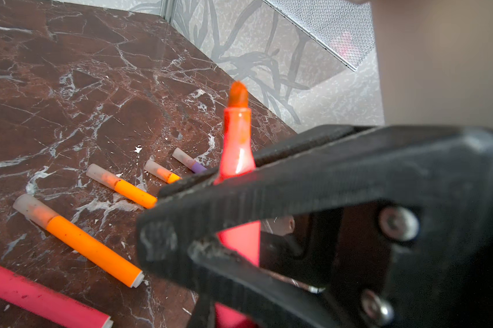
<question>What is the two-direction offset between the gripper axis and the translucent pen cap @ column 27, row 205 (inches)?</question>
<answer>left: 7.5 and down: 0.8</answer>
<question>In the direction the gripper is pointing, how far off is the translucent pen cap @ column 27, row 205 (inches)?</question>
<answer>3.5</answer>
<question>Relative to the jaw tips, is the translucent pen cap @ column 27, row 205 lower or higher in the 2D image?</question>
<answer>higher</answer>
